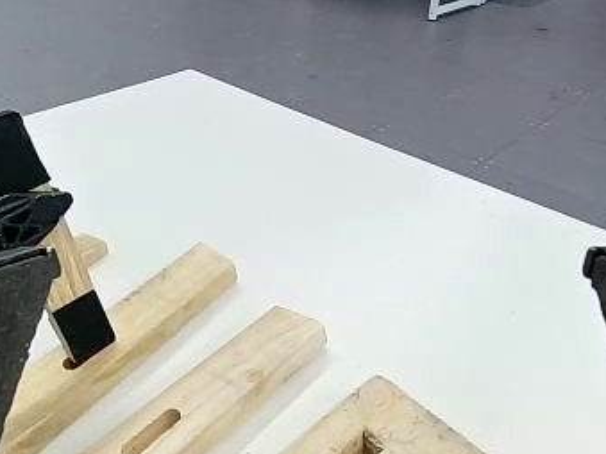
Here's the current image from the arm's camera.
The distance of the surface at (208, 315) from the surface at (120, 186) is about 20.0 cm.
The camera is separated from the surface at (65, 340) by 27.5 cm.
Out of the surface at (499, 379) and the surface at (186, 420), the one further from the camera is the surface at (499, 379).
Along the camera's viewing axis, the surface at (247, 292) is 35.8 cm out.
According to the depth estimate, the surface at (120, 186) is 48.5 cm from the camera.
